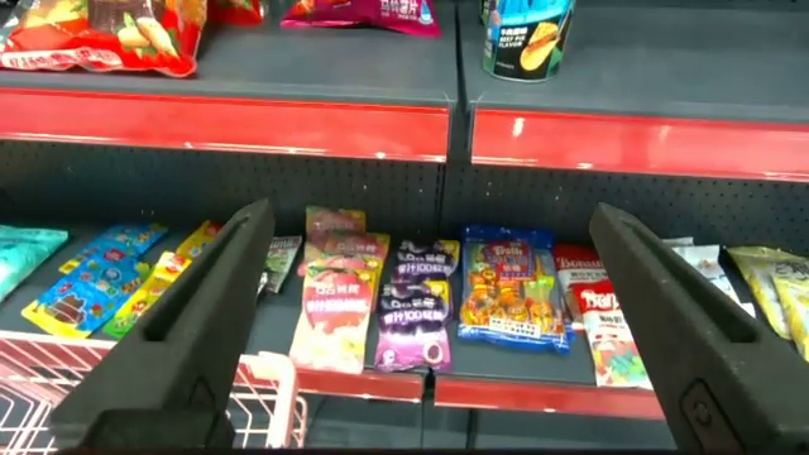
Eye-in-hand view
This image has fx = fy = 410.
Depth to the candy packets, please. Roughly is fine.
It's about 66 centimetres away.
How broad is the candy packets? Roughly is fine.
Maybe 11 centimetres.
